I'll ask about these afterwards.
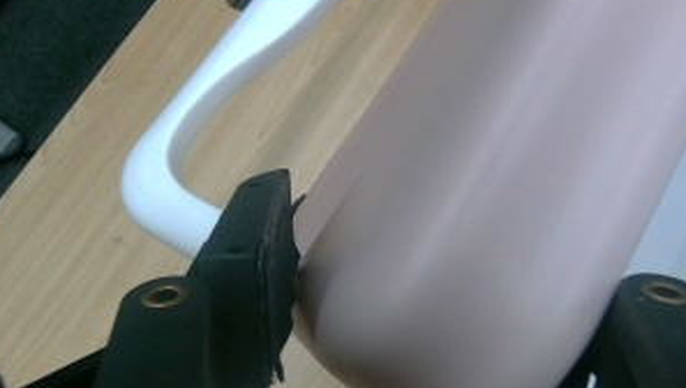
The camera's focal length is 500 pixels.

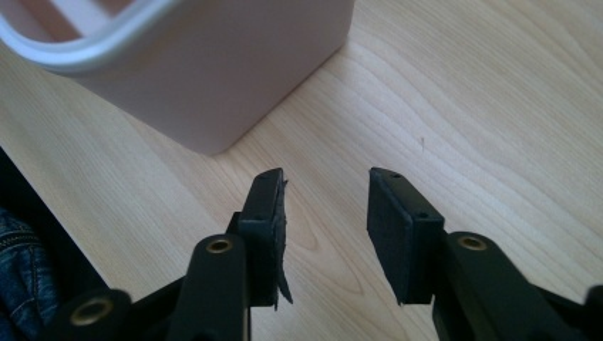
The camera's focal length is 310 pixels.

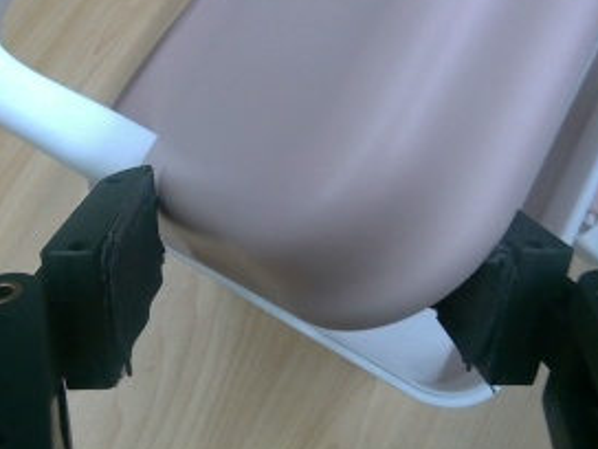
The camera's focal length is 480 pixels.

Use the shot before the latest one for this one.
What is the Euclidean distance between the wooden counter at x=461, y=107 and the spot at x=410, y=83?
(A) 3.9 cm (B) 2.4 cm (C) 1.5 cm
A
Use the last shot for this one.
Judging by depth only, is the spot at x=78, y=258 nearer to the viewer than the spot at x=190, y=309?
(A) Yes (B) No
A
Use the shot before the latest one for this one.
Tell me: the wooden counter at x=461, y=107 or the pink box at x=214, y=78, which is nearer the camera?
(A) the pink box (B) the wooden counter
A
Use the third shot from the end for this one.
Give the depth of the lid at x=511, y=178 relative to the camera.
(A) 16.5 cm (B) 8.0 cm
B
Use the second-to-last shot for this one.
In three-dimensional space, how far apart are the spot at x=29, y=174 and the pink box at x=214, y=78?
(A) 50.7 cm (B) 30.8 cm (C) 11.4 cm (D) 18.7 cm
D
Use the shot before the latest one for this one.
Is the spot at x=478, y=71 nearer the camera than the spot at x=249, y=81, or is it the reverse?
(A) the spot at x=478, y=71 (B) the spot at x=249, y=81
B
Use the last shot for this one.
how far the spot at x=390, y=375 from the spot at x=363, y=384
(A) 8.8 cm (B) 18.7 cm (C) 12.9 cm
C
